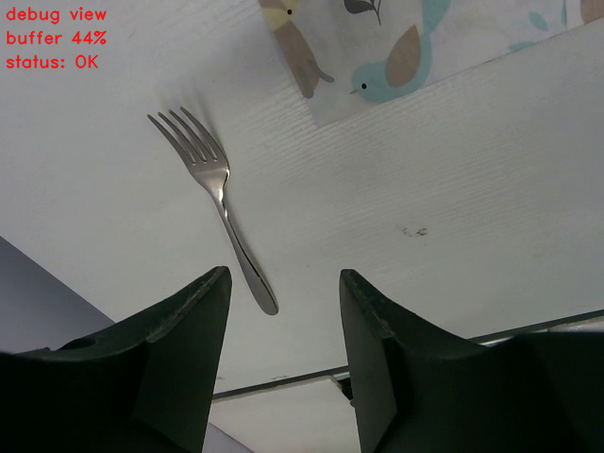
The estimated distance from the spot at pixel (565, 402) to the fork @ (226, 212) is 22.7 cm.
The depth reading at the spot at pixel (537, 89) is 18.3 cm.
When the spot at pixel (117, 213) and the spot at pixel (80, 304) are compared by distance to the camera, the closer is the spot at pixel (117, 213).
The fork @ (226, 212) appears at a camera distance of 24.6 cm.
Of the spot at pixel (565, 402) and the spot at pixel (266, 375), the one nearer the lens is the spot at pixel (565, 402).
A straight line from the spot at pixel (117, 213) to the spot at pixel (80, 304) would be 12.5 cm long.
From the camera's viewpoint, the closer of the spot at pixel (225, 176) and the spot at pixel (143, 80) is the spot at pixel (143, 80).
